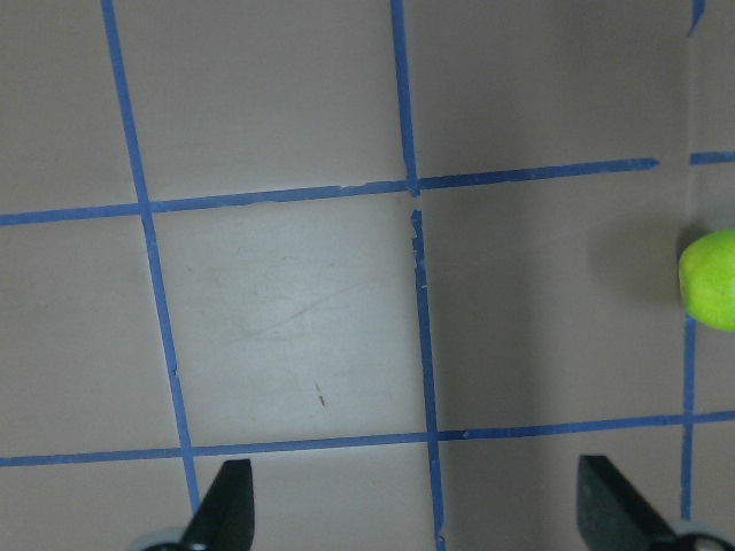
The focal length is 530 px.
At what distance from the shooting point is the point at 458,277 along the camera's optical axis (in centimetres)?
47.7

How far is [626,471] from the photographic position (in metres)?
0.510

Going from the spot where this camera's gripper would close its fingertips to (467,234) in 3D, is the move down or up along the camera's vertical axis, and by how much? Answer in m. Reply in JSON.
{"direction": "up", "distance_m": 0.095}

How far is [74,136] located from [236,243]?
16.6 centimetres

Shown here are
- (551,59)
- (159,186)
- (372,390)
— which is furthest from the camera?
(372,390)

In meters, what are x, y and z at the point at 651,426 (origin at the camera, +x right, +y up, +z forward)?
(0.264, -0.140, 0.500)

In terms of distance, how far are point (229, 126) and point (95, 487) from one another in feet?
1.242

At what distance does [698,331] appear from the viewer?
18.94 inches

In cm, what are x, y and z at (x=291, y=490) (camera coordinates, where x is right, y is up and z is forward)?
(-7.8, -21.0, 52.5)

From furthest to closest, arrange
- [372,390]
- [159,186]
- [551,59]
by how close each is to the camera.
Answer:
[372,390]
[159,186]
[551,59]

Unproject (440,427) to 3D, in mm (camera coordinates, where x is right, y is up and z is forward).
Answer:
(66, -143, 507)

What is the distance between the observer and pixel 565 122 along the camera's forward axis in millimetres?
447

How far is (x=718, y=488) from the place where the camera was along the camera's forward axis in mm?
512

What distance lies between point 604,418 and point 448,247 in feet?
0.726

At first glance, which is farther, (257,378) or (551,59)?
(257,378)

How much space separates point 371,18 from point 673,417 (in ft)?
1.472

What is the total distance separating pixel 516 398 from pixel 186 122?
15.20 inches

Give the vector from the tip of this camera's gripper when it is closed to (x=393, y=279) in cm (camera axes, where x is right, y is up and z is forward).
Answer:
(0.8, 5.6, 31.9)

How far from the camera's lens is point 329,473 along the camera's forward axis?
0.520 m

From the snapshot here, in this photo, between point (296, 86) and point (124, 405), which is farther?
point (124, 405)

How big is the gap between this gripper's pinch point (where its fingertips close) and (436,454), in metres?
0.373

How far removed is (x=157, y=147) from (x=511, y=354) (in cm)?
36.5

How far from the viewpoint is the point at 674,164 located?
452 millimetres

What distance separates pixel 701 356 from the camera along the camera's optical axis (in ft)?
1.593

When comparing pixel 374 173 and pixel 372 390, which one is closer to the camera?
pixel 374 173

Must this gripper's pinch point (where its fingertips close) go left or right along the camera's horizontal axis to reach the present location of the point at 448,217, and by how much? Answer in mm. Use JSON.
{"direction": "right", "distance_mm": 56}

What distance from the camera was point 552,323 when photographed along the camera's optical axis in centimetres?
48.3
